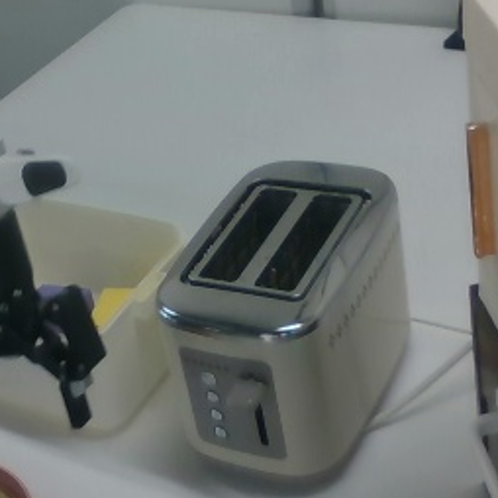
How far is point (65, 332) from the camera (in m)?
0.835
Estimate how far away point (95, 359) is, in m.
0.845
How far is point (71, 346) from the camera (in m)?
0.837
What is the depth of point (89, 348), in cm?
85.5
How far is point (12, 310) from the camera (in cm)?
85.0
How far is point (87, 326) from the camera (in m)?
0.845
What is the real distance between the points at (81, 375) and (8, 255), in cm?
10.1
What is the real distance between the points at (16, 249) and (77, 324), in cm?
6.8
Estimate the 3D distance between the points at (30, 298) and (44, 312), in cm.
1.4
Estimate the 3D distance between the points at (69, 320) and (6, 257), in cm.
6.2
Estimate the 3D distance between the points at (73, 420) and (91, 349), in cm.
5.4
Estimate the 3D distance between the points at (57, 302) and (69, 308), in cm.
1.0
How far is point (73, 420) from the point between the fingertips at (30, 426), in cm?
4.8
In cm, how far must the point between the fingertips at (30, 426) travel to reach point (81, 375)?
7.4
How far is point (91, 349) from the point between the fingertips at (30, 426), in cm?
8.7
